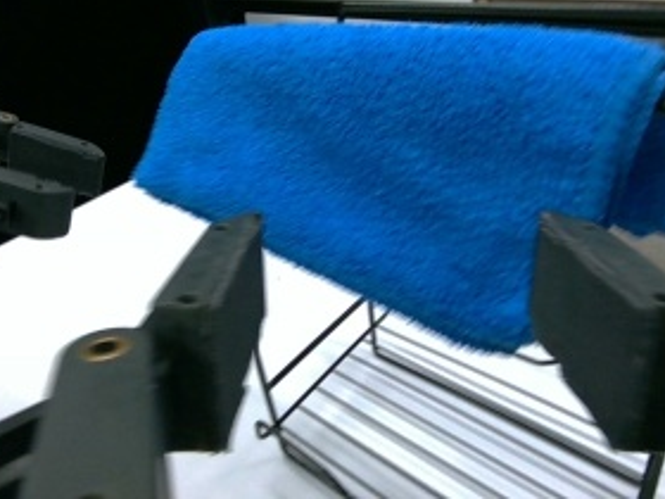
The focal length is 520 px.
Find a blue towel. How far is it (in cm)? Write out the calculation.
Pixel: (400, 136)
Edges: (405, 314), (414, 27)
Apparent span = √((414 - 405)² + (314 - 27)²) = 287 px
Physical span ≈ 7.9 cm
Distance from the camera = focal length × physical span / apparent span = 520 × 7.9 / 287 = 14.3 cm
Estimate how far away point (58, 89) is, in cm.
139.2
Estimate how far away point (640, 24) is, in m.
0.869
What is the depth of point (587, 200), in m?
0.115
